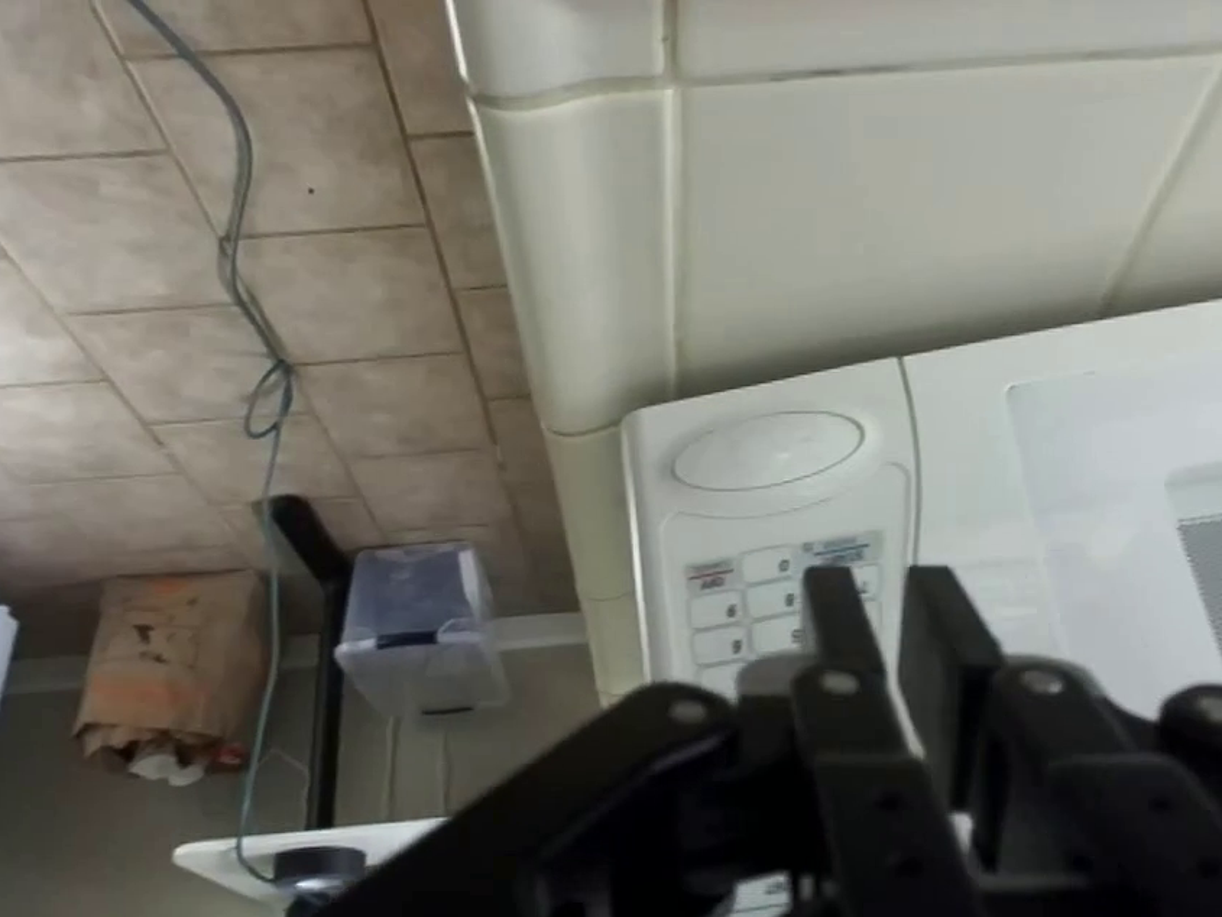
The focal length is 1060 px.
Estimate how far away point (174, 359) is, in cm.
177.0
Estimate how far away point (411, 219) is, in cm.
153.7
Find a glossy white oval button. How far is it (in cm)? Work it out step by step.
Location: (771, 450)
Opposite edges: (674, 469), (862, 431)
Size in the image = √((862 − 674)² + (469 − 431)²) = 192 px
Real size ≈ 6.3 cm
Depth = focal length × real size ÷ size in the image = 1060 × 6.3 ÷ 192 = 34.8 cm
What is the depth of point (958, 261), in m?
0.350
